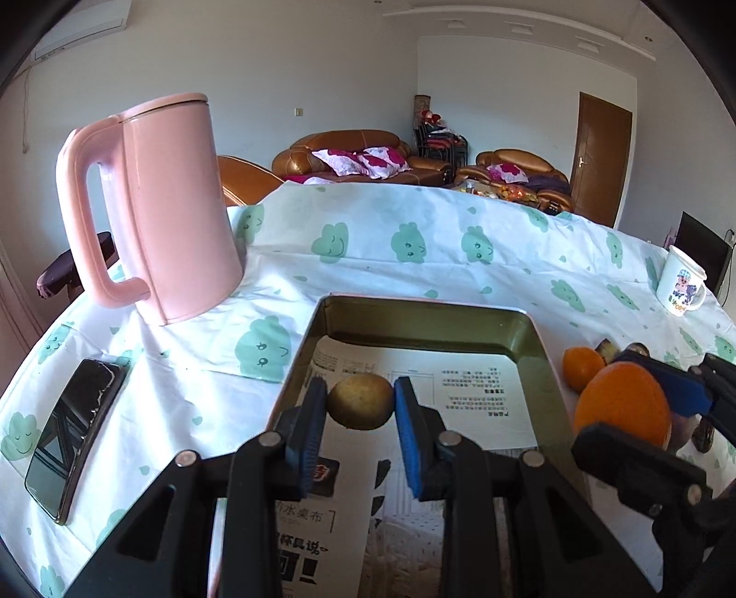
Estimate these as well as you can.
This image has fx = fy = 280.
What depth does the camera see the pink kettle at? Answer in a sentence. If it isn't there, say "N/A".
The depth is 0.185 meters.
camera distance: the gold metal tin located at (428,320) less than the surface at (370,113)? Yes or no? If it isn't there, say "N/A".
yes
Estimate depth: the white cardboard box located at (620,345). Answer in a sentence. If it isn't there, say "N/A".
N/A
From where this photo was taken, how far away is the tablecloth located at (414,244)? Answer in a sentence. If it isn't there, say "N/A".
Its depth is about 0.341 meters.
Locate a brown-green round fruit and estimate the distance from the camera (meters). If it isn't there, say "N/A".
(361,400), 0.107 meters
